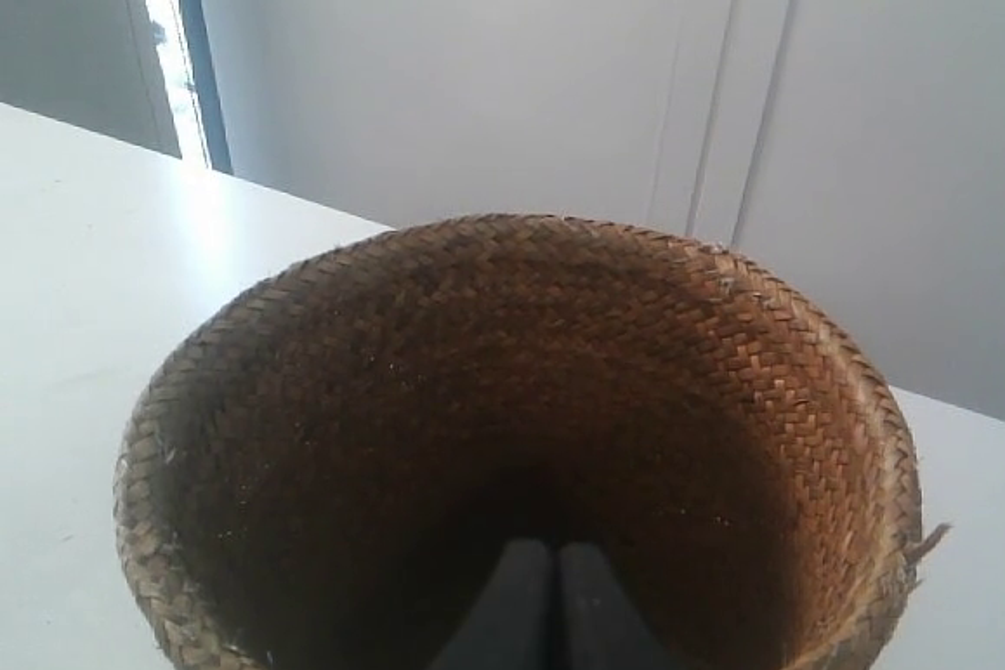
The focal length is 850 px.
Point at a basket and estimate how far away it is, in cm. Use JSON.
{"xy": [764, 398], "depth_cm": 36.8}
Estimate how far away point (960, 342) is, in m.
1.236
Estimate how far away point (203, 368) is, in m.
0.307
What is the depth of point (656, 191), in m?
1.323
